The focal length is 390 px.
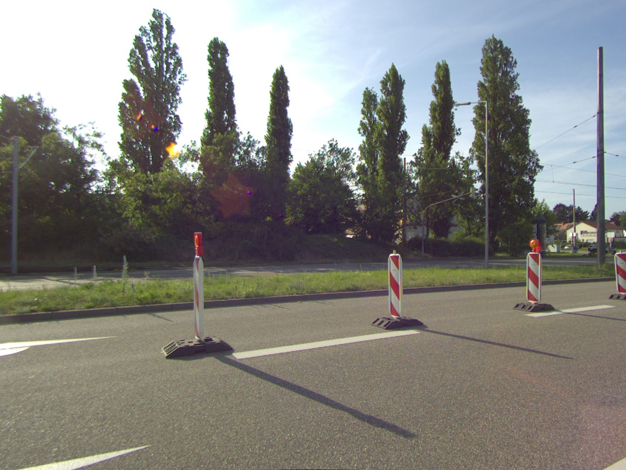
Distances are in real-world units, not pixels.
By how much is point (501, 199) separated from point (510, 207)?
5.26 feet

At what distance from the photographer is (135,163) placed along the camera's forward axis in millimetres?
47293

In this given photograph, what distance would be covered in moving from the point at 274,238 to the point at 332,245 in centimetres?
553

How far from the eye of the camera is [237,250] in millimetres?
28105

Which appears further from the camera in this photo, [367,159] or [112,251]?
[367,159]

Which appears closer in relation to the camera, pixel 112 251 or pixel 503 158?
pixel 112 251

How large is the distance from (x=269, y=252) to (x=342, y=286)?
1911cm

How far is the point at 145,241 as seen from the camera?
91.7 ft

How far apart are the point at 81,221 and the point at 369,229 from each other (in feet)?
77.3

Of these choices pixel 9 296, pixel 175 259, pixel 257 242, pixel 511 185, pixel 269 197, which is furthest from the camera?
pixel 511 185

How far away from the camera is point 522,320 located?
6.78 metres

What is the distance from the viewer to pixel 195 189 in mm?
29392

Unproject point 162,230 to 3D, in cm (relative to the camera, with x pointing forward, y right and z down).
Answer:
(2936, -1142, -29)

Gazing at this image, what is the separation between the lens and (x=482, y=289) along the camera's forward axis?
35.6ft

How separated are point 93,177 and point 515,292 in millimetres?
30868

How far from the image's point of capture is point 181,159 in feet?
105

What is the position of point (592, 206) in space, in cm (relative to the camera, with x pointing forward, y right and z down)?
(1904, 1392, -137)

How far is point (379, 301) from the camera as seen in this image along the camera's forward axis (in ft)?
28.2

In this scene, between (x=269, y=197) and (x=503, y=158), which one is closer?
(x=269, y=197)

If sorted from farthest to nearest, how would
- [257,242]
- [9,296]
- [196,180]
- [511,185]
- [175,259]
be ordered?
[511,185] → [196,180] → [257,242] → [175,259] → [9,296]

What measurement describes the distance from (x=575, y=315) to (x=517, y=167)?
52.4 metres

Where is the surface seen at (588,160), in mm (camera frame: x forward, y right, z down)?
(18792, 13500, -3515)

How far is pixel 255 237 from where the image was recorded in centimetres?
2984
